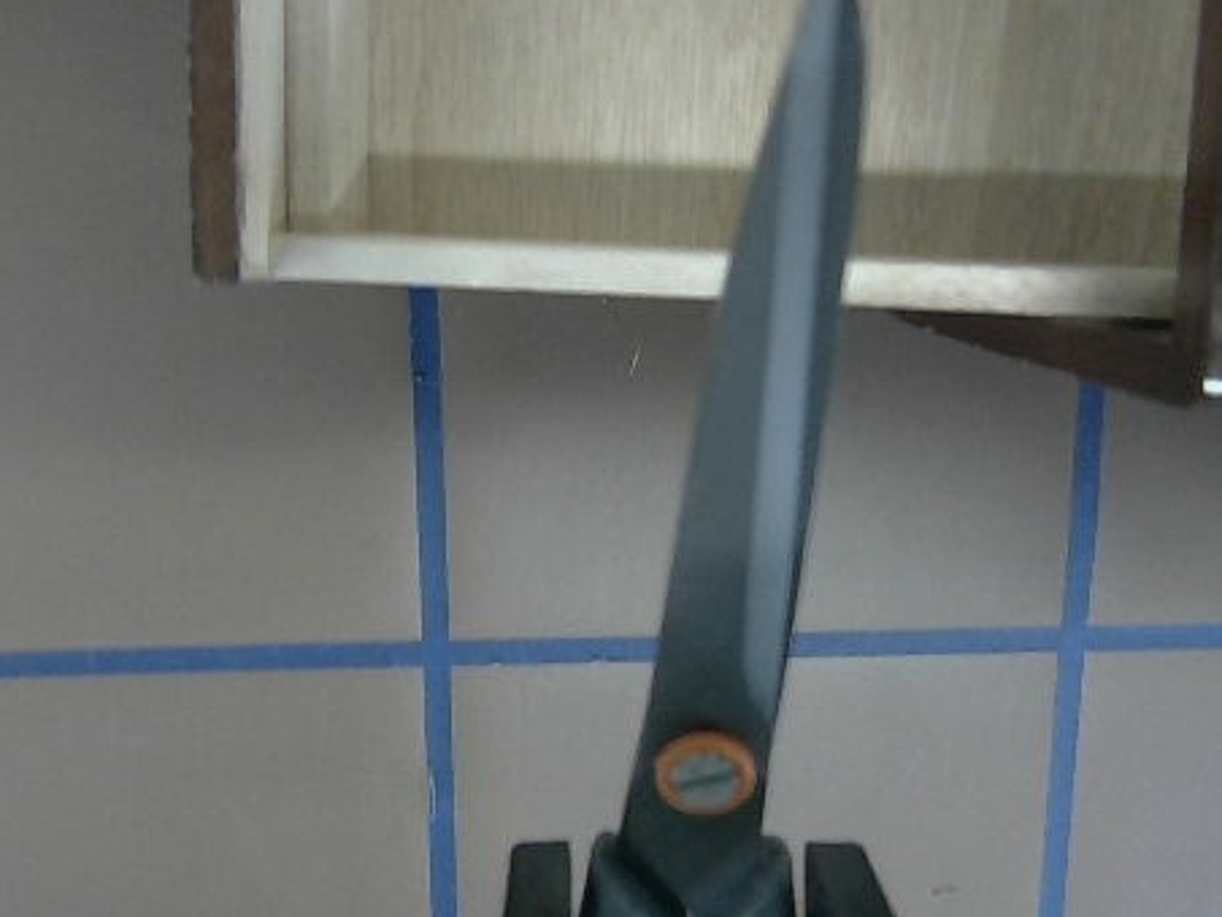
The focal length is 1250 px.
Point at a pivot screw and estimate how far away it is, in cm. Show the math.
Position in the image: (704, 772)
Endpoints: (655, 773), (755, 773)
Size in the image = 755 − 655 = 100 px
Actual size ≈ 1.1 cm
Distance = focal length × actual size ÷ size in the image = 1250 × 1.1 ÷ 100 = 13.8 cm
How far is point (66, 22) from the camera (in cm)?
40.2
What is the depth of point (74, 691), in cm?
45.0
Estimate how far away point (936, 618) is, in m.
0.47
